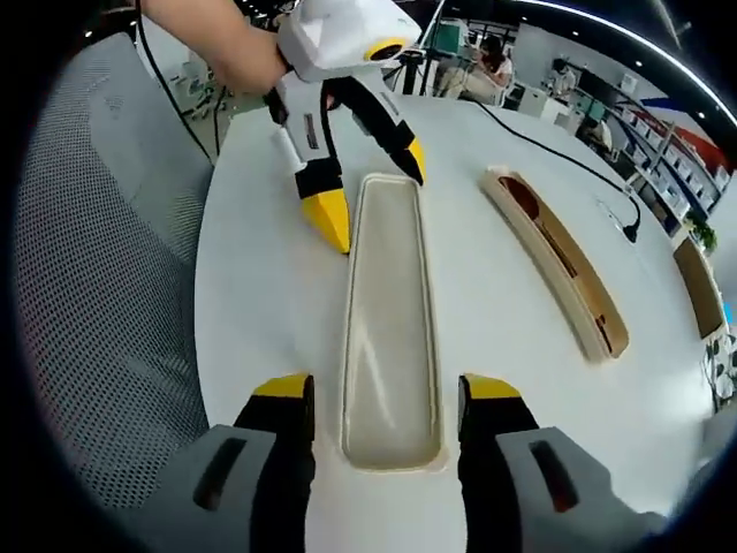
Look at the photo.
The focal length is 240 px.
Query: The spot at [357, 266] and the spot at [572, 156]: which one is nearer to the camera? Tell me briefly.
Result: The spot at [357, 266], it seems.
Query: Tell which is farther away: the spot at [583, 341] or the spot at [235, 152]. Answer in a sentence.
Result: It's the spot at [235, 152].
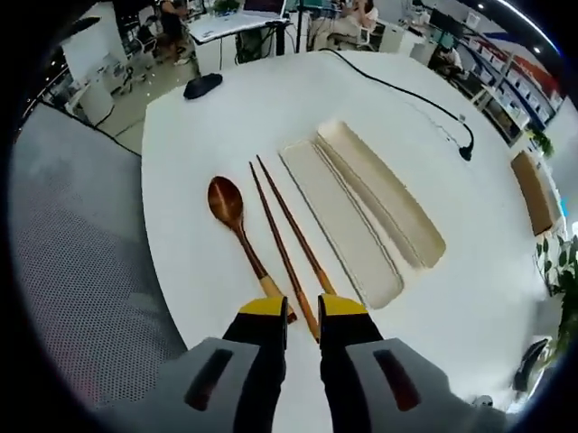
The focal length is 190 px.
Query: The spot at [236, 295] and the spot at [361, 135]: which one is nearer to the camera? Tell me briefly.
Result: The spot at [236, 295], it seems.
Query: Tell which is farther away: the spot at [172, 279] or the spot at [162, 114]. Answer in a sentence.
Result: It's the spot at [162, 114].
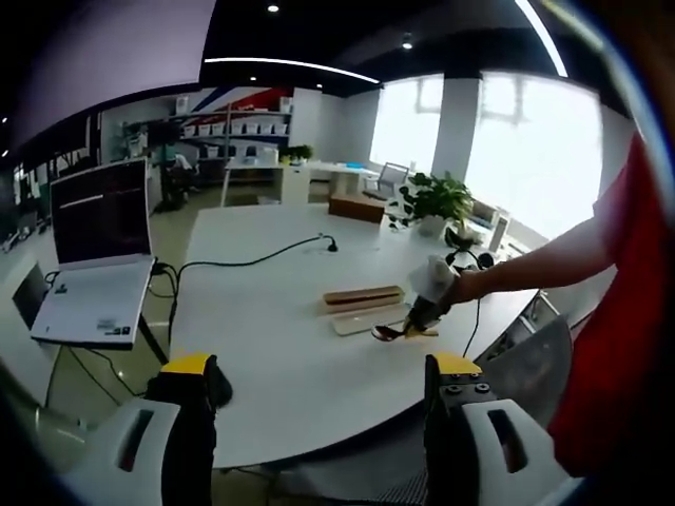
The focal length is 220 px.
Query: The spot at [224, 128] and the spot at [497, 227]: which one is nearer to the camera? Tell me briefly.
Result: The spot at [497, 227], it seems.
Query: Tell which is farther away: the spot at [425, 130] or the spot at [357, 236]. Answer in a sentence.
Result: It's the spot at [425, 130].
